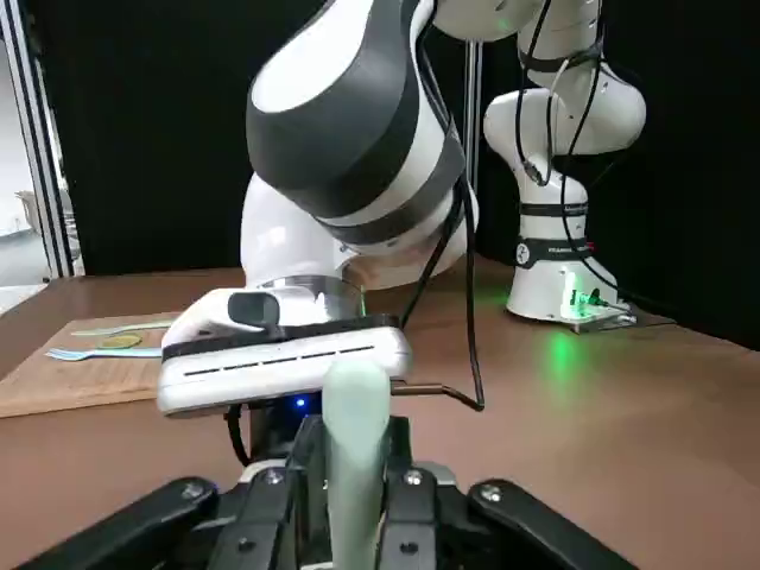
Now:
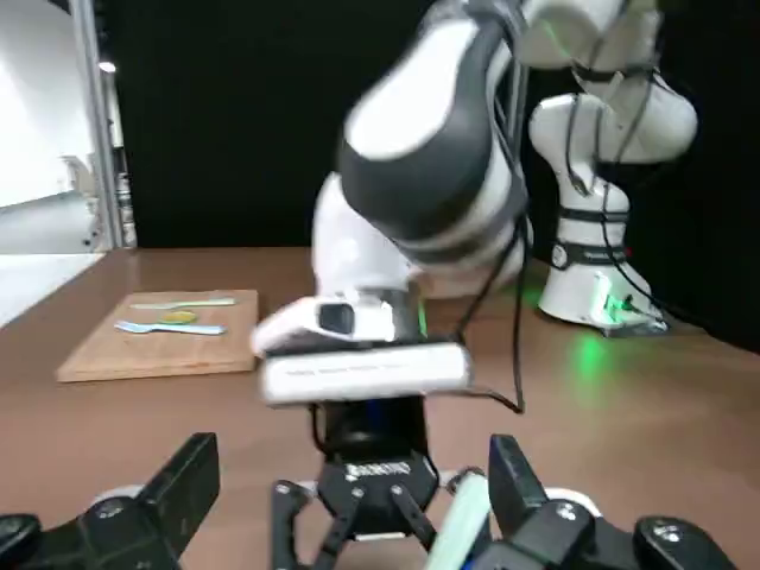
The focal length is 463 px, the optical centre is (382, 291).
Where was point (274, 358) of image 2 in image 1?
[175, 358]
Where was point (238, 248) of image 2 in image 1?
[194, 270]
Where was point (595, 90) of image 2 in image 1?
[543, 80]
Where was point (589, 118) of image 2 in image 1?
[541, 110]
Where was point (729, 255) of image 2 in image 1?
[691, 242]
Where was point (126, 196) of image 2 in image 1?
[70, 218]
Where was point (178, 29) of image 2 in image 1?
[119, 45]
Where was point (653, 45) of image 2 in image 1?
[596, 32]
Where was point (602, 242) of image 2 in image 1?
[564, 236]
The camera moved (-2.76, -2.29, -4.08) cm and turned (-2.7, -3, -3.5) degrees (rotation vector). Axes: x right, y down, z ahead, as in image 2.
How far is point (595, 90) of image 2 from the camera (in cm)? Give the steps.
In image 1: (543, 80)
Lens distortion: small
With the camera's turn undone = (543, 80) rotated by (2.7, 3, 3.5) degrees = (589, 60)
Disparity in y = 60 − 90 = -30 px
Pixels from centre = 60 − 291 = -231 px
Depth = (focal length × move down − pixels from centre × move ahead) / disparity = (463 × (-2.29) − (-231) × (-4.08)) / (-30) = (-1060.27 − 942.48) / (-30) = -2002.75 / (-30) = 66.8 cm
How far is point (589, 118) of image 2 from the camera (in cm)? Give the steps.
In image 1: (541, 110)
Lens distortion: small
With the camera's turn undone = (541, 110) rotated by (2.7, 3, 3.5) degrees = (584, 92)
Disparity in y = 92 − 118 = -26 px
Pixels from centre = 92 − 291 = -199 px
Depth = (focal length × move down − pixels from centre × move ahead) / disparity = (463 × (-2.29) − (-199) × (-4.08)) / (-26) = (-1060.27 − 811.92) / (-26) = -1872.19 / (-26) = 72.0 cm
